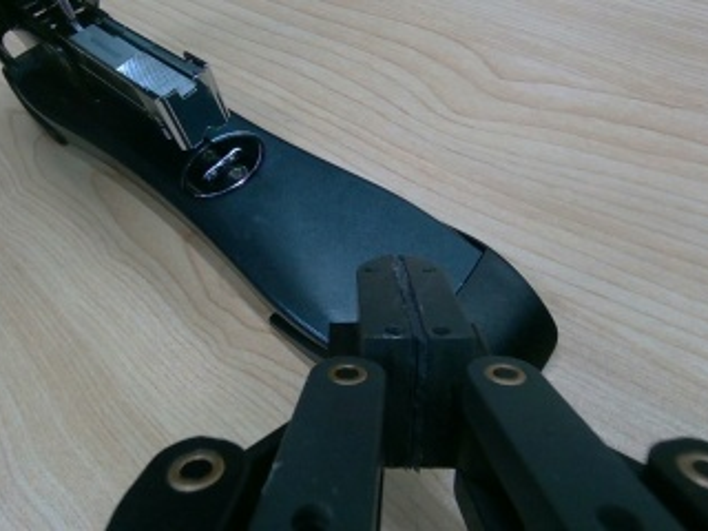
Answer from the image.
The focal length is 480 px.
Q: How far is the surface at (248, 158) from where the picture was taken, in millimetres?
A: 152 millimetres
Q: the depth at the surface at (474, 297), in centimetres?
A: 11.5 centimetres
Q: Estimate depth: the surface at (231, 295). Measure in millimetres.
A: 144 millimetres
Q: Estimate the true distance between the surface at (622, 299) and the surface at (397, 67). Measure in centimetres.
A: 12.2 centimetres
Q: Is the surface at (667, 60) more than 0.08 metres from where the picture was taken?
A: Yes
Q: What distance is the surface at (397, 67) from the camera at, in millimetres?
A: 191 millimetres
